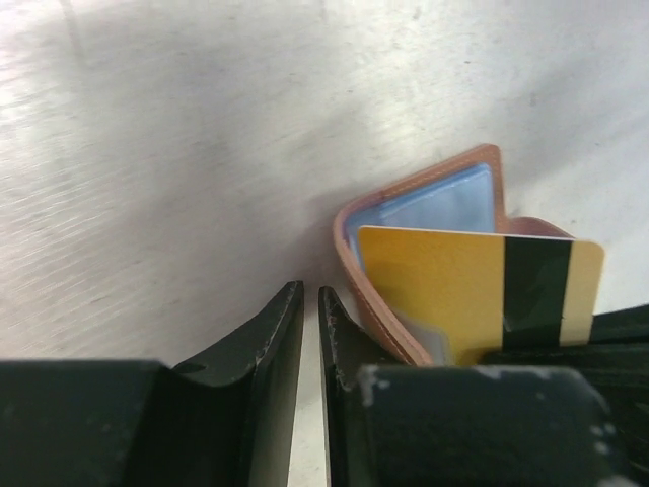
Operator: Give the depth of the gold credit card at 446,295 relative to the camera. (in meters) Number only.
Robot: 0.098
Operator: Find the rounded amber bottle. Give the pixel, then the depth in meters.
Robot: not visible
